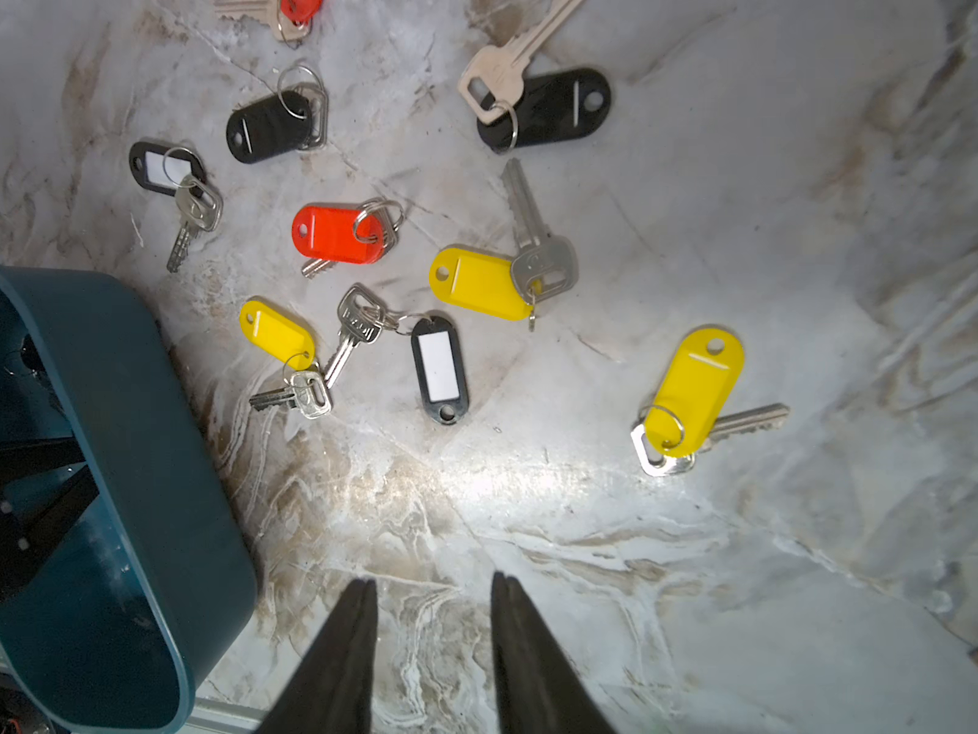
Q1. Determine if the end effector, advanced 30cm along its pointing direction, would still be short of the keys. Reply YES or NO.
A1. NO

Q2. Is my end effector aligned on the keys inside 3.2cm? Reply YES or NO.
A2. NO

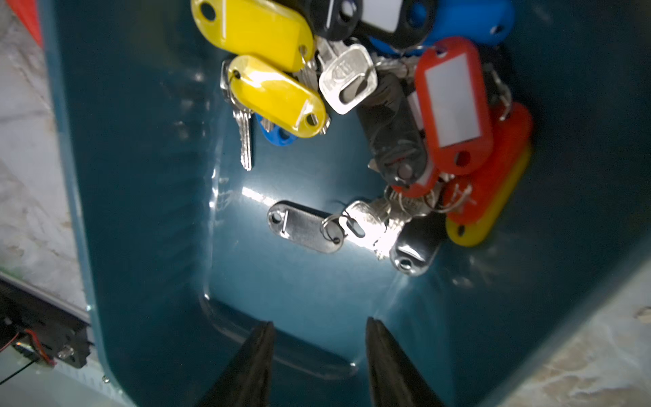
Q3. Determine if the end effector, advanced 1cm along its pointing direction, would still be short of the box at (141, 176). Reply YES or NO.
A3. YES

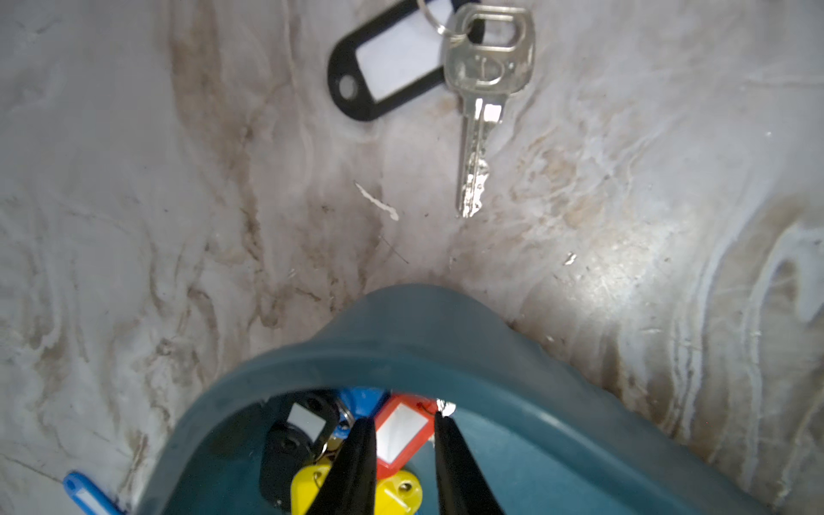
Q4. Determine if the end effector, advanced 9cm along its pointing direction, would still be short of the blue tag at (85, 491). Reply YES or NO.
A4. NO

